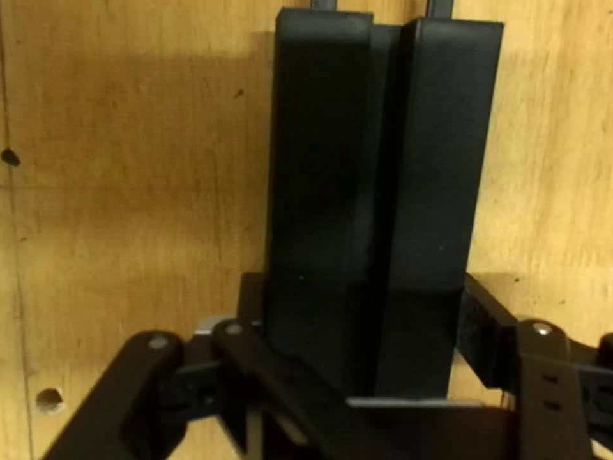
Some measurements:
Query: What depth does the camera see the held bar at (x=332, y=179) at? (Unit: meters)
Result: 0.139 m
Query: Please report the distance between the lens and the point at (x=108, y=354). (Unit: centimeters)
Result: 16.9 cm
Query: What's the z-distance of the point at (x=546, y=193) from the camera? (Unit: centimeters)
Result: 17.9 cm
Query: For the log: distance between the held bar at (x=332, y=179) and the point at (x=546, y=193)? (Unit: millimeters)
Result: 89 mm
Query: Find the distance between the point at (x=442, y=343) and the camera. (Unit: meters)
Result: 0.156 m
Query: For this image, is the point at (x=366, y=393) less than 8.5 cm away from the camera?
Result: no
